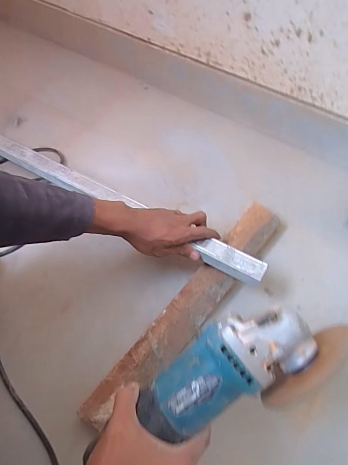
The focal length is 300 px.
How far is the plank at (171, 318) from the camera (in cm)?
46.0
